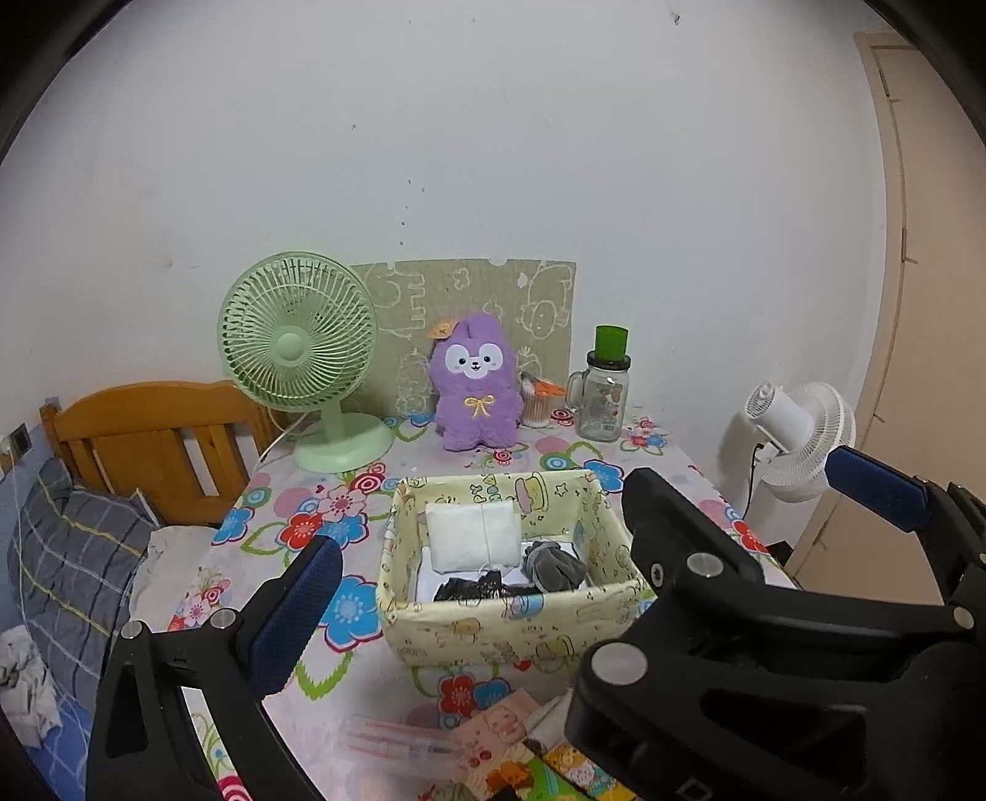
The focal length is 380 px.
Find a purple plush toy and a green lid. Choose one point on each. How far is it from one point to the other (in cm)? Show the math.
Purple plush toy: pixel (474, 365), depth ≈ 59.0 cm
Green lid: pixel (611, 337), depth ≈ 55.6 cm
Gap in the image plane ≈ 21.6 cm
Depth gap = 59.0 − 55.6 = 3.4 cm
Total distance = √(gap in the image plane² + depth gap²) = √(21.6² + 3.4²) = 21.9 cm
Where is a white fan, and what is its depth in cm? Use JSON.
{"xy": [806, 421], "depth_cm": 62.4}
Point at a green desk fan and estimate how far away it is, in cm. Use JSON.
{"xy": [296, 321], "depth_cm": 39.4}
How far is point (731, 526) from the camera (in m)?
0.43
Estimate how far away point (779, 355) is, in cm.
76.2
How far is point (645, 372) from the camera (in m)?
0.74
